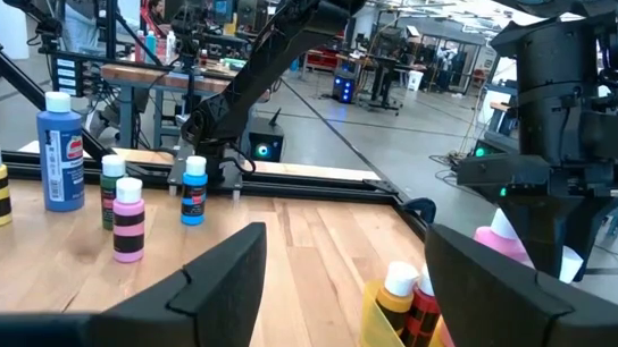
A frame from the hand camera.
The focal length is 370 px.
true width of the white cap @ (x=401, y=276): 0.025 meters
